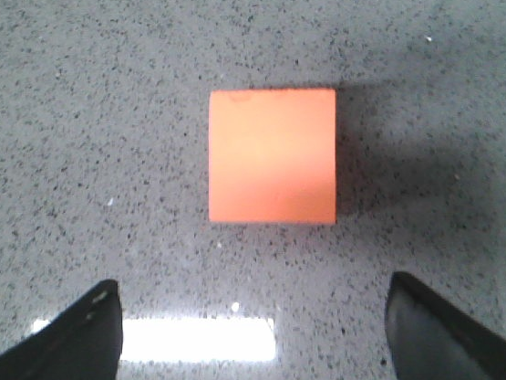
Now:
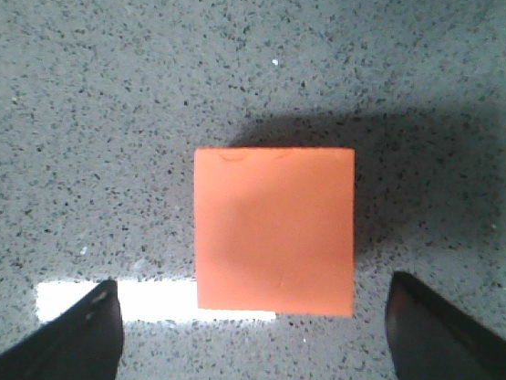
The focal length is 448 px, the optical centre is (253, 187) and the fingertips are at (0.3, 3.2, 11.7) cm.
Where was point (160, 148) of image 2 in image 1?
[178, 115]
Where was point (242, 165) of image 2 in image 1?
[247, 104]
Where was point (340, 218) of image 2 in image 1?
[324, 143]
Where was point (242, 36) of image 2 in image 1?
[246, 24]
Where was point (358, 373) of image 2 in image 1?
[345, 306]
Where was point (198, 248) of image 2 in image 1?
[211, 171]
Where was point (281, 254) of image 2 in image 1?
[277, 173]
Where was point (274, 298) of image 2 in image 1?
[272, 208]
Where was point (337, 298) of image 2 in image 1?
[323, 208]
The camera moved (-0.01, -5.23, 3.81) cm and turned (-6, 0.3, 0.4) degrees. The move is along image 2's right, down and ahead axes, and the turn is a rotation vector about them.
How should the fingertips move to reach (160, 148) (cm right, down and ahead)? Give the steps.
Same point in image 1: (178, 115)
Lens distortion: small
With the camera's turn undone = (178, 115) rotated by (6, -0.3, -0.4) degrees = (173, 66)
Parallax in y = 66 - 148 = -82 px
Pixels from centre = 66 - 187 = -121 px
Depth = (focal length × move down - pixels from centre × move ahead) / parallax = (448 × (-5.23) - (-121) × 3.81) / (-82) = (-2343.04 - (-461.01)) / (-82) = -1882.03 / (-82) = 23.0 cm
Right of the camera = (x - centre x) × depth / focal length = (160 - 253) × 23.0 / 448 = -4.8 cm
Down from the camera = (y - centre y) × depth / focal length = (148 - 187) × 23.0 / 448 = -2.0 cm
Offset = (right, down, depth) - fingertips = (-4.8, -2.0, 23.0) - (0.3, 3.2, 11.7) = (-5.1, -5.2, 11.3) cm
Between the fingers? no
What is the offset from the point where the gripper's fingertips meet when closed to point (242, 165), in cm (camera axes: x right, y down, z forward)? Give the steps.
Same point in image 1: (247, 104)
Lens distortion: small
With the camera's turn undone = (247, 104) rotated by (6, -0.3, -0.4) degrees = (244, 54)
Parallax in y = 54 - 165 = -111 px
Pixels from centre = 54 - 187 = -133 px
Depth = (focal length × move down - pixels from centre × move ahead) / parallax = (448 × (-5.23) - (-133) × 3.81) / (-111) = (-2343.04 - (-506.73)) / (-111) = -1836.31 / (-111) = 16.5 cm
Right of the camera = (x - centre x) × depth / focal length = (242 - 253) × 16.5 / 448 = -0.4 cm
Down from the camera = (y - centre y) × depth / focal length = (165 - 187) × 16.5 / 448 = -0.8 cm
Offset = (right, down, depth) - fingertips = (-0.4, -0.8, 16.5) - (0.3, 3.2, 11.7) = (-0.7, -4.0, 4.8) cm
Between the fingers? no
